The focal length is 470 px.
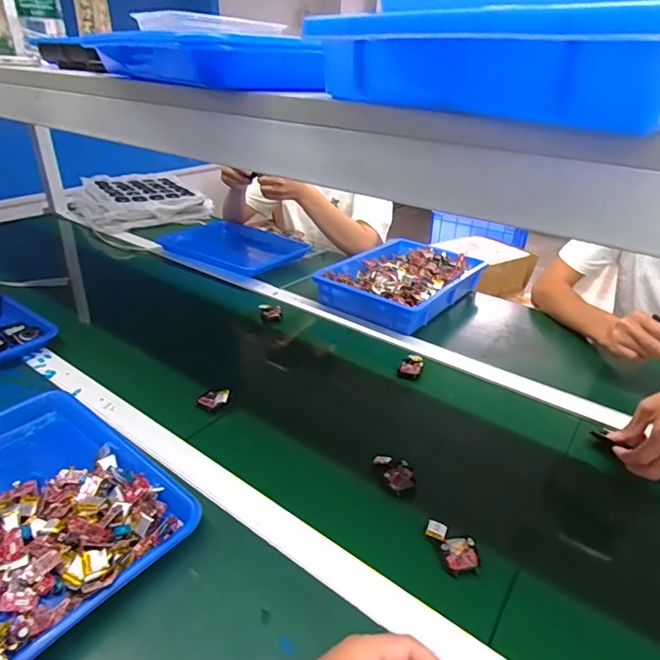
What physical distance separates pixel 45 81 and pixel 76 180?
3.514ft

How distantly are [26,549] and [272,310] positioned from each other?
0.546 m

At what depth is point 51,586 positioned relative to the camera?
1.396ft

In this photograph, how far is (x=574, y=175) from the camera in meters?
0.239

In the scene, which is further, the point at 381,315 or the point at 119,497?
the point at 381,315

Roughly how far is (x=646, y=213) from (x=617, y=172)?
0.083ft

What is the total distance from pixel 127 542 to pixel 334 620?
21.0 cm

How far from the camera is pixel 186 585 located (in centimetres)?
44.2

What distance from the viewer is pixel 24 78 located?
467mm

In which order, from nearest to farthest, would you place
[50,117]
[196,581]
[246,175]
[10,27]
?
[196,581] < [50,117] < [10,27] < [246,175]

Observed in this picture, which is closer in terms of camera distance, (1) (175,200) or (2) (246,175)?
(2) (246,175)

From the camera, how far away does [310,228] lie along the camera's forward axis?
4.263 feet

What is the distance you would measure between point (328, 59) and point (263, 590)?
0.442 m

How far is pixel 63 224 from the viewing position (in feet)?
4.472

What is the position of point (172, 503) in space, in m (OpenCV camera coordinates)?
(-0.166, 0.183, 0.496)

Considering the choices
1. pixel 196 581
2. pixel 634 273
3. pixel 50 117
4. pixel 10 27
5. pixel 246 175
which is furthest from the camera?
pixel 246 175

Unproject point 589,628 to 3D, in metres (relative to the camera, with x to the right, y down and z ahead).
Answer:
(0.372, 0.428, 0.676)

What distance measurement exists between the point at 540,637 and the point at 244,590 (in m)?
0.513

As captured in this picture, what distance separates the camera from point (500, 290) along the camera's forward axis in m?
2.385

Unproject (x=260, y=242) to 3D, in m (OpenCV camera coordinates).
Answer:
(-0.182, -0.231, 1.242)

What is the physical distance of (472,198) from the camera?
267 mm

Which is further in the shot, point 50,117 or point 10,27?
point 10,27
